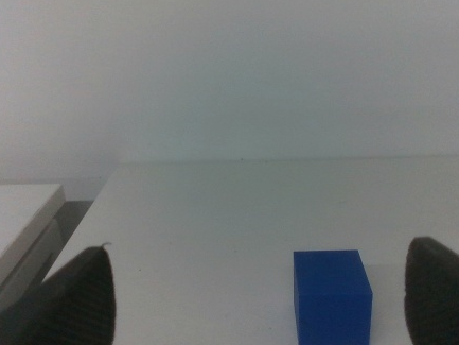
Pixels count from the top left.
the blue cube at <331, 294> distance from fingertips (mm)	213
